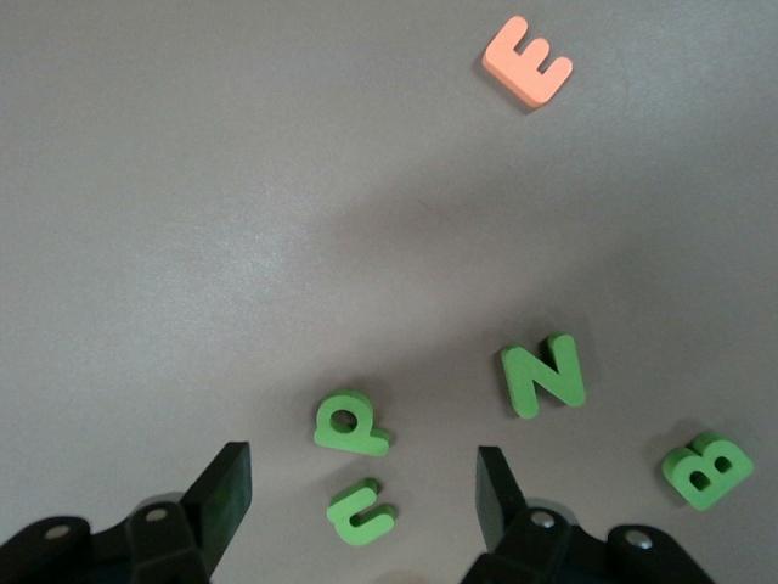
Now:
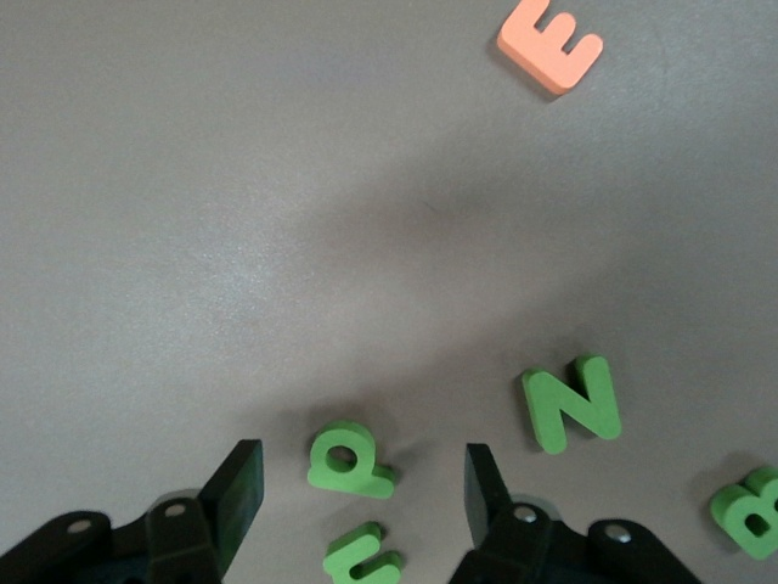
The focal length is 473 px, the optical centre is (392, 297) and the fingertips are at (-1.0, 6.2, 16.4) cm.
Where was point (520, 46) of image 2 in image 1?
[502, 66]
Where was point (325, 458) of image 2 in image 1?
[329, 420]
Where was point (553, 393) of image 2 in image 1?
[527, 366]
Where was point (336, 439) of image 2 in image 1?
[339, 404]
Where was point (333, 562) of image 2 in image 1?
[335, 511]
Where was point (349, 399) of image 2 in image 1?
[351, 370]
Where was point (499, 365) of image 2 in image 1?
[481, 342]
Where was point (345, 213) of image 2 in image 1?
[349, 208]
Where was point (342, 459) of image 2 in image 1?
[344, 422]
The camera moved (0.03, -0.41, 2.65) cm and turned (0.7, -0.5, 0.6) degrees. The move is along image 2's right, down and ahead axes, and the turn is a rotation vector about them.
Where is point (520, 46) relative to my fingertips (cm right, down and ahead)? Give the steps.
In image 1: (502, 66)
Lens distortion: small
Corrected for the turn = (502, 66) rotated by (-0.7, 0.5, -0.6) degrees = (503, 71)
Parallax in y = 71 − 46 = 25 px
Pixels from centre = 71 − 297 = -226 px
Depth = (focal length × move down − pixels from centre × move ahead) ÷ parallax = (473 × (-0.41) − (-226) × 2.65) ÷ 25 = (-193.93 − (-598.9)) ÷ 25 = 404.97 ÷ 25 = 16.2 cm
Right of the camera = (x − centre x) × depth ÷ focal length = (520 − 392) × 16.2 ÷ 473 = 4.4 cm
Down from the camera = (y − centre y) × depth ÷ focal length = (46 − 297) × 16.2 ÷ 473 = -8.6 cm
From the fingertips = (right, down, depth) − fingertips = (4.4, -8.6, 16.2) − (-1.0, 6.2, 16.4) = (5.4, -14.8, -0.2) cm
Would the fingertips close on that exact spot? no
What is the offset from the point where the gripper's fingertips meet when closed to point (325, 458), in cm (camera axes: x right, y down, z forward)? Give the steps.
In image 1: (329, 420)
Lens distortion: small
Corrected for the turn = (329, 420) rotated by (-0.7, 0.5, -0.6) degrees = (334, 427)
Parallax in y = 427 − 458 = -31 px
Pixels from centre = 427 − 297 = 130 px
Depth = (focal length × move down − pixels from centre × move ahead) ÷ parallax = (473 × (-0.41) − 130 × 2.65) ÷ (-31) = (-193.93 − 344.5) ÷ (-31) = -538.43 ÷ (-31) = 17.4 cm
Right of the camera = (x − centre x) × depth ÷ focal length = (325 − 392) × 17.4 ÷ 473 = -2.5 cm
Down from the camera = (y − centre y) × depth ÷ focal length = (458 − 297) × 17.4 ÷ 473 = 5.9 cm
From the fingertips = (right, down, depth) − fingertips = (-2.5, 5.9, 17.4) − (-1.0, 6.2, 16.4) = (-1.5, -0.3, 1.0) cm
Would the fingertips close on that exact spot? maybe
